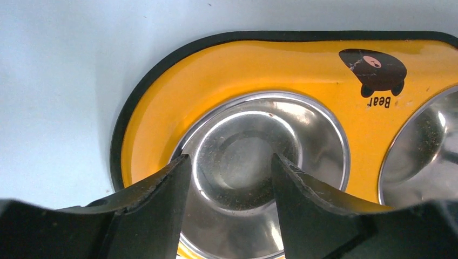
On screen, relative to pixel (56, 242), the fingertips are higher.
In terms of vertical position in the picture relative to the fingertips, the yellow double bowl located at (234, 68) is further up.
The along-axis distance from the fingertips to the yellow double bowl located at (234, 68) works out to 36mm.
